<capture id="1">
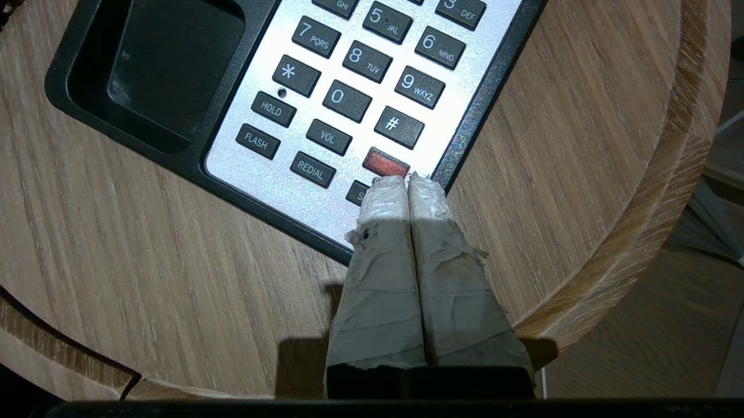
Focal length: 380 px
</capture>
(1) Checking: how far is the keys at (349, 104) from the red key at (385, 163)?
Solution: around 2.4 cm
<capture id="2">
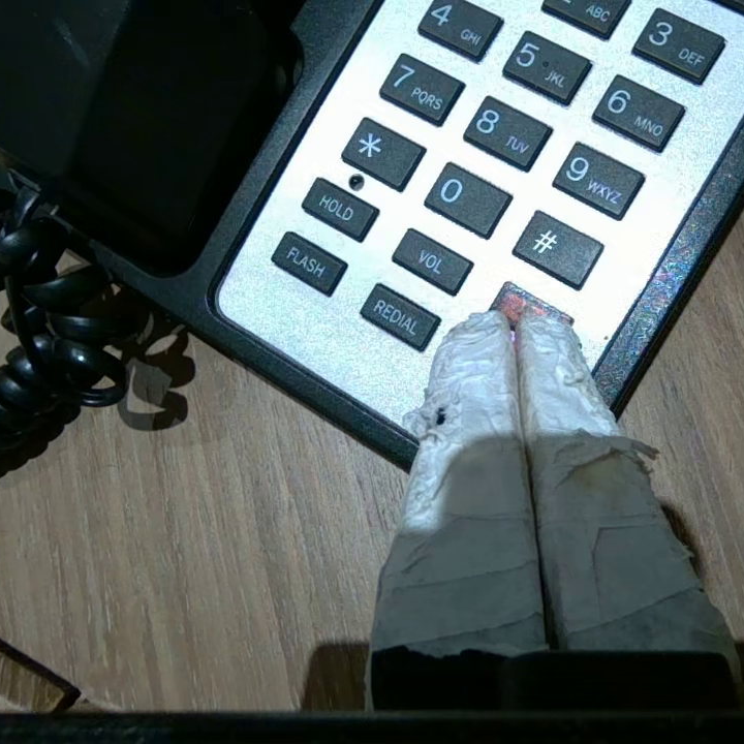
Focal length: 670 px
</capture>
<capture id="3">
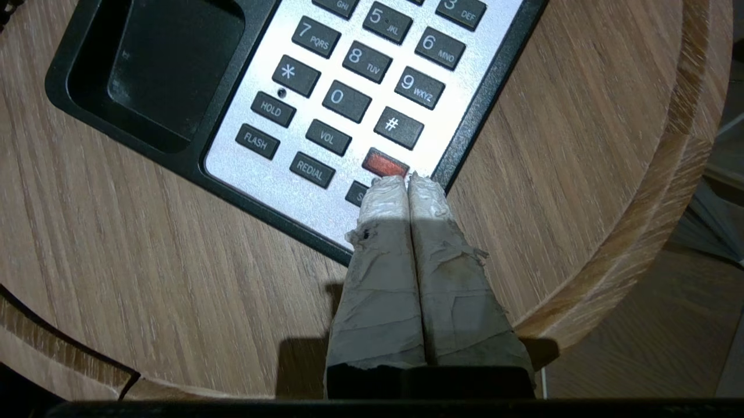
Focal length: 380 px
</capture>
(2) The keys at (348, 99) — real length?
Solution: around 1.5 cm
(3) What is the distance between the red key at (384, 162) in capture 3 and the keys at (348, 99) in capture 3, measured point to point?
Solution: around 2.5 cm
